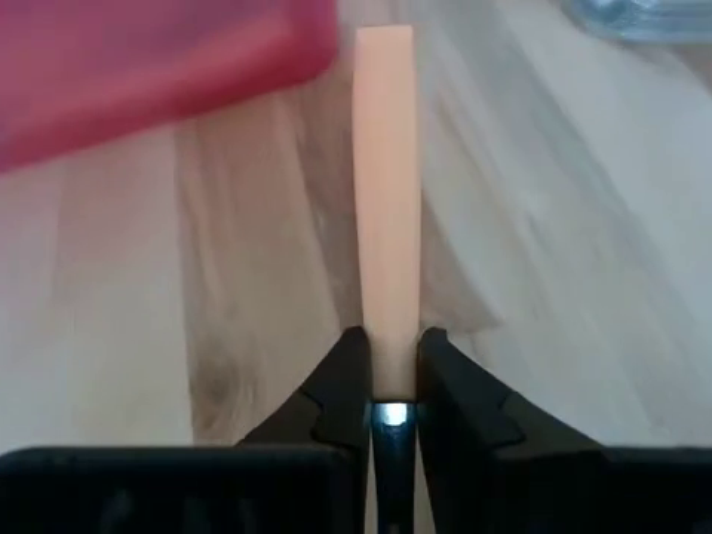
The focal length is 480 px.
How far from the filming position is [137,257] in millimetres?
154

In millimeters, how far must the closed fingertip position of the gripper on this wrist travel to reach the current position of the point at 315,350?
30

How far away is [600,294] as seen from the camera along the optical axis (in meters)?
0.132

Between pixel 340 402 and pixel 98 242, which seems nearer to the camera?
pixel 340 402

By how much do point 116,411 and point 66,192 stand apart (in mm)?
89

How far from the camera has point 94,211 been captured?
16.6cm

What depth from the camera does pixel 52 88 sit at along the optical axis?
15.9 centimetres

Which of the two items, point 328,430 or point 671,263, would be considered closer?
point 328,430

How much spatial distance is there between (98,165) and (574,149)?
0.552 ft

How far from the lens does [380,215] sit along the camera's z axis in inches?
3.76

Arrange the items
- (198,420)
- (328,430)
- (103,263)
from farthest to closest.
(103,263) → (198,420) → (328,430)

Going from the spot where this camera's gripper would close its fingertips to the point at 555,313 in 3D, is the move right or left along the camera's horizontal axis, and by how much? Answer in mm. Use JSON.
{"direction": "right", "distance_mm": 46}

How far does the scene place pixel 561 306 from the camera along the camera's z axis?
0.431 ft

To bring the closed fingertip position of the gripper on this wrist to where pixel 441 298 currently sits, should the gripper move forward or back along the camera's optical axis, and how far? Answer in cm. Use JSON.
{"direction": "forward", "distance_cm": 2.7}

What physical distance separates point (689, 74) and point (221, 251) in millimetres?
169

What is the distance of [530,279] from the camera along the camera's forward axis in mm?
136

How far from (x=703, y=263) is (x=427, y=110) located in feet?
0.315

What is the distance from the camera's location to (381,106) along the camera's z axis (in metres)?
0.103

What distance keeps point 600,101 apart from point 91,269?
179mm

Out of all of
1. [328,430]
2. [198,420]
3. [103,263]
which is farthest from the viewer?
[103,263]

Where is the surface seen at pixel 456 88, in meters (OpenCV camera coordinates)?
(0.036, -0.065, 0.175)

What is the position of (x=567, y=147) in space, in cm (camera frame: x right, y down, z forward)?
(6.8, -3.9, 15.7)

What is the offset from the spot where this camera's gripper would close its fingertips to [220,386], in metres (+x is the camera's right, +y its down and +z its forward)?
(-0.045, 0.014, 0.021)

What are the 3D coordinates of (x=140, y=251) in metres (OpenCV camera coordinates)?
(-0.071, -0.005, 0.156)

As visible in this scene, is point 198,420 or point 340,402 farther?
point 198,420

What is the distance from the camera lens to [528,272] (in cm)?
13.7
